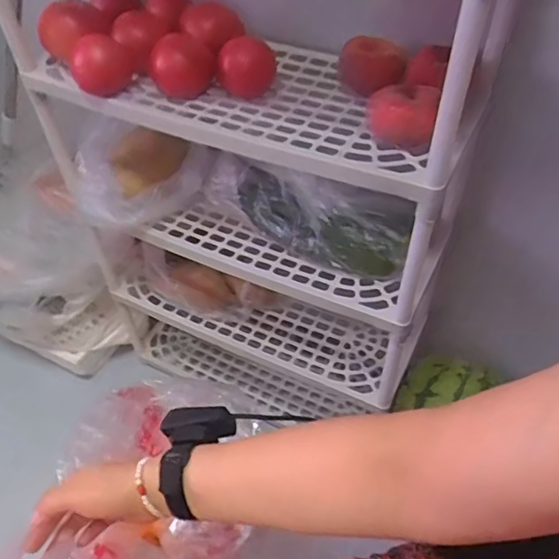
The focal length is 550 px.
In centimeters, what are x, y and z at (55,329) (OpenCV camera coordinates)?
(-42.4, 9.4, 103.9)

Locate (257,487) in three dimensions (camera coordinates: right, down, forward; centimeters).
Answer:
(-1.8, 17.3, 45.7)

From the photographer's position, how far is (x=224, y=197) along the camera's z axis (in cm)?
77.8

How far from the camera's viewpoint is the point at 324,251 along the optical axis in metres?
0.708

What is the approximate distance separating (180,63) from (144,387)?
0.556 metres

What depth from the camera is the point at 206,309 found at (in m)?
0.924

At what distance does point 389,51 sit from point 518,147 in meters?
0.286

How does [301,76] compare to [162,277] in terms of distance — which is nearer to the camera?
[301,76]

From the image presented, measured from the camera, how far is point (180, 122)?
0.594 m

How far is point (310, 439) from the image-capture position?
449 mm

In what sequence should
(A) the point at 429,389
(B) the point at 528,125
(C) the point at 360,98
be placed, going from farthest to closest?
1. (A) the point at 429,389
2. (B) the point at 528,125
3. (C) the point at 360,98

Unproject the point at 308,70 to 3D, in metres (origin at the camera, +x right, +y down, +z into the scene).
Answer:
(0.036, -0.257, 0.678)

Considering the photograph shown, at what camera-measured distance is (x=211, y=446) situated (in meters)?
0.505

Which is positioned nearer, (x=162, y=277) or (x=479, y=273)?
(x=162, y=277)

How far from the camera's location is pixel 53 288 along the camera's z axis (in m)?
0.983

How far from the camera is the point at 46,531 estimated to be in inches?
20.65

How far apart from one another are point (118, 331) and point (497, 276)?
0.742 meters

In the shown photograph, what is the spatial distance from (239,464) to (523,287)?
77.7 centimetres

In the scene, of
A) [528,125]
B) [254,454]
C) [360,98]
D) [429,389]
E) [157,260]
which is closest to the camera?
[254,454]

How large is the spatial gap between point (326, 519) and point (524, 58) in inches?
19.37

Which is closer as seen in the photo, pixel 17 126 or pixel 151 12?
pixel 151 12

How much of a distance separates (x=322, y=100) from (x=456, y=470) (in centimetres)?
43.8

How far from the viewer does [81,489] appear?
508mm
